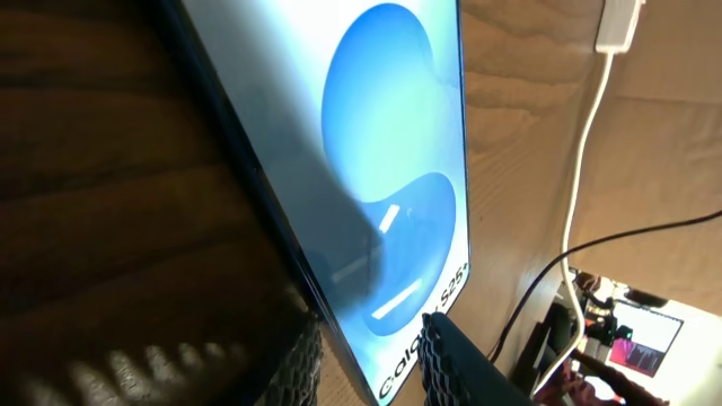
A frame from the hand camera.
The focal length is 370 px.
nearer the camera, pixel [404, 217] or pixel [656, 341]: Pixel [404, 217].
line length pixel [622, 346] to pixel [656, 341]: 18.3 cm.
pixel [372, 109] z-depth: 8.4 cm.
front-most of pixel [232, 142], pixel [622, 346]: Pixel [232, 142].
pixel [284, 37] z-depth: 6.2 cm.
